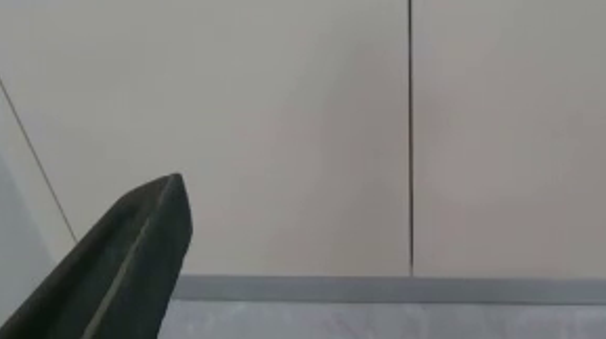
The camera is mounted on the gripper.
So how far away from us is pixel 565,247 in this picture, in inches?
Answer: 32.4 inches
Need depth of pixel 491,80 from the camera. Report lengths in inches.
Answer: 26.8 inches
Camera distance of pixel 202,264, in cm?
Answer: 90.9 centimeters
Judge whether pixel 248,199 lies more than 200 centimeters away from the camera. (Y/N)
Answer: N
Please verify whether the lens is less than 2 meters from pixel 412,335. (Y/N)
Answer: Y
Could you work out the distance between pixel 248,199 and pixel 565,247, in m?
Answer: 0.397 meters
